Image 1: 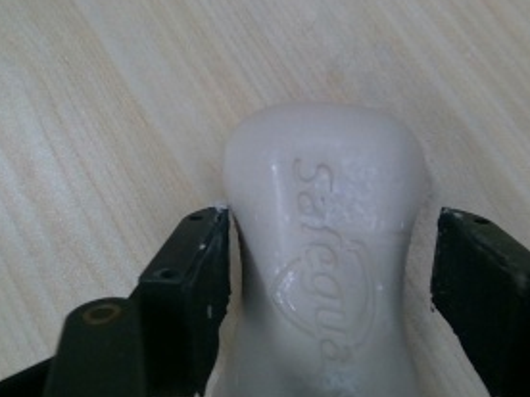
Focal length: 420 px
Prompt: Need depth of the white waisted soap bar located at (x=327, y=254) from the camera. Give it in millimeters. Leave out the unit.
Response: 92

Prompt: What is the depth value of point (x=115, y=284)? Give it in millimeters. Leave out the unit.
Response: 120

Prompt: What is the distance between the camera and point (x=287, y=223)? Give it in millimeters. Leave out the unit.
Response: 93

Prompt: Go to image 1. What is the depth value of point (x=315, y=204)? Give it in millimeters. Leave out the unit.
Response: 94

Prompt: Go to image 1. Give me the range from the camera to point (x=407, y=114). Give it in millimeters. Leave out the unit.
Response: 129

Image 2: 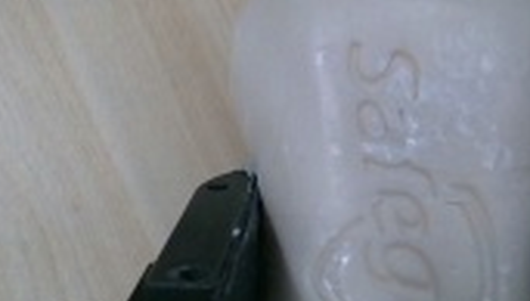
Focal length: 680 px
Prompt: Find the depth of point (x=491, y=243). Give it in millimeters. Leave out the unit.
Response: 73

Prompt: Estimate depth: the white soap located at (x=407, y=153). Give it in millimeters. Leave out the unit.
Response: 74

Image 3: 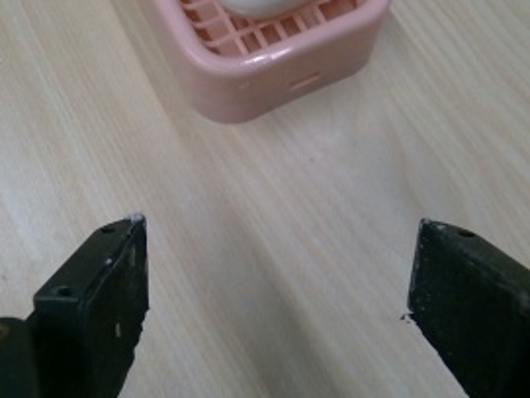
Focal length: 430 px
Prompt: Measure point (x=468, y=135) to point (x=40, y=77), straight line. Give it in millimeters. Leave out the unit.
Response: 184

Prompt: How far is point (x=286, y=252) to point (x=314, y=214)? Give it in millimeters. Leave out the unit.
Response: 19

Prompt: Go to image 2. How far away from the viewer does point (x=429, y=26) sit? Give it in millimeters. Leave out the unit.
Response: 74

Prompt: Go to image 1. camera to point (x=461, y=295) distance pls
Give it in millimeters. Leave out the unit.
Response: 82

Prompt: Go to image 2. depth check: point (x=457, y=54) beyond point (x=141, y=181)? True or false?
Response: false

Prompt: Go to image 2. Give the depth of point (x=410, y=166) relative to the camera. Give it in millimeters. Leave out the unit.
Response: 74

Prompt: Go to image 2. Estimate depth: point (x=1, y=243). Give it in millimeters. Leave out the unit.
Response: 155

